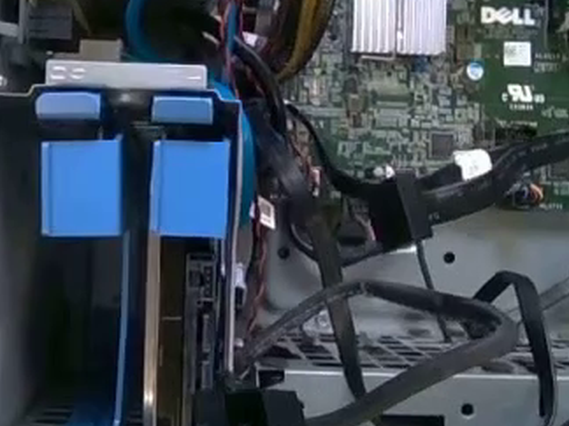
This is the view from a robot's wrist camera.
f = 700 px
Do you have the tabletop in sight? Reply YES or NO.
NO
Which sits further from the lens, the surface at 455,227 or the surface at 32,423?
The surface at 455,227
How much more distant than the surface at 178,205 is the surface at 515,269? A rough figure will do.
Roughly 7in
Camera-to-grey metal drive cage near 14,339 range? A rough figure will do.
Roughly 9in
